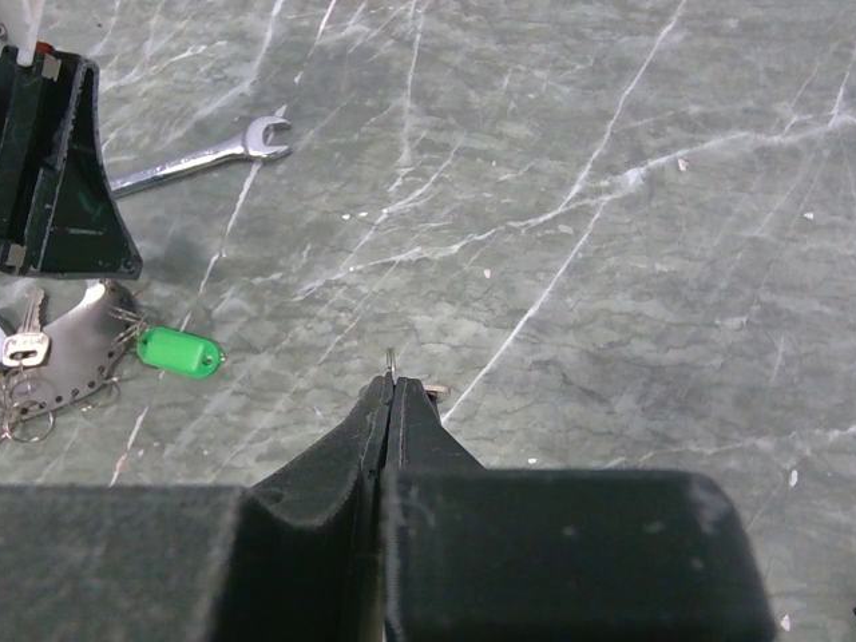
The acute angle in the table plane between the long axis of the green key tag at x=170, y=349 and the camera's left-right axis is 16°.
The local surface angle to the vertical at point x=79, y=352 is 88°.
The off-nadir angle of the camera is 20°.
